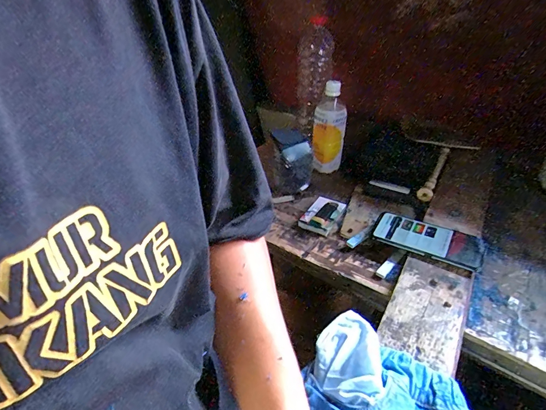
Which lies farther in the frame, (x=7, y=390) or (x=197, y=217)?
(x=197, y=217)

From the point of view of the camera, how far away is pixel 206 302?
0.27m

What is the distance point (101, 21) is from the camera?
152 millimetres

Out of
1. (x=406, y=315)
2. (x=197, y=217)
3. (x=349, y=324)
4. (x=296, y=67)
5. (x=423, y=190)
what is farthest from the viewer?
(x=296, y=67)

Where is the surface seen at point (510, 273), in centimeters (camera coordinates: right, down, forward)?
(37.7, 10.9, 51.7)

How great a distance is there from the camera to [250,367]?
26.5 centimetres

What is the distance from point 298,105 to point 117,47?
67.7 cm

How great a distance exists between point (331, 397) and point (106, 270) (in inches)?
10.60

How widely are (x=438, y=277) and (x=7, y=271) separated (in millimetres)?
506

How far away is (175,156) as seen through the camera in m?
0.20

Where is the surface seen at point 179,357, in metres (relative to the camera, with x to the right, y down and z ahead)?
(-0.072, 0.117, 0.251)

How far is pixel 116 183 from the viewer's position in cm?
16.5

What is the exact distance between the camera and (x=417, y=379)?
14.00 inches

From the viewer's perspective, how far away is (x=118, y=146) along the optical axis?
16.4 cm

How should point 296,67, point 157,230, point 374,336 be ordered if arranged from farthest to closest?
point 296,67 > point 374,336 > point 157,230

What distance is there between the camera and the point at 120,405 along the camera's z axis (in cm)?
19.5

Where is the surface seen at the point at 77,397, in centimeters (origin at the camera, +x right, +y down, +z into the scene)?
(-10.3, 10.1, 17.2)

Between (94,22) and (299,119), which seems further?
(299,119)

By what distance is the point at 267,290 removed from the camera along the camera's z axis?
307 mm

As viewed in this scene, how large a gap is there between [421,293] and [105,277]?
0.43 m

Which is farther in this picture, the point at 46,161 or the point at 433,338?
the point at 433,338

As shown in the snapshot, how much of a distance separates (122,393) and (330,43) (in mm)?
668

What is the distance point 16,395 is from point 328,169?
2.356ft
